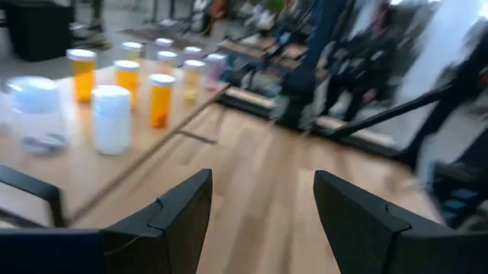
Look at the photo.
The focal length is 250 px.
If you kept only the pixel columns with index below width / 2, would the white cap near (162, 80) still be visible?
yes
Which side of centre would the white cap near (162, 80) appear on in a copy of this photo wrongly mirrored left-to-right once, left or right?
right
